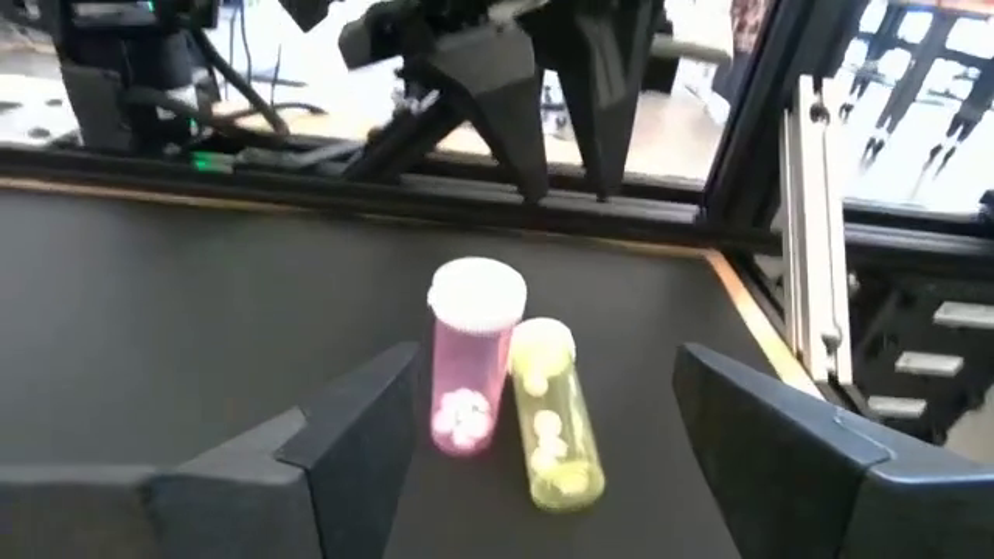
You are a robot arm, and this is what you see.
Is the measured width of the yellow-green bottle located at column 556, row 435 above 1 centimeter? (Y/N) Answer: Y
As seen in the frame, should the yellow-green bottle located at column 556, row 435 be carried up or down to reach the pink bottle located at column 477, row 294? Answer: Up
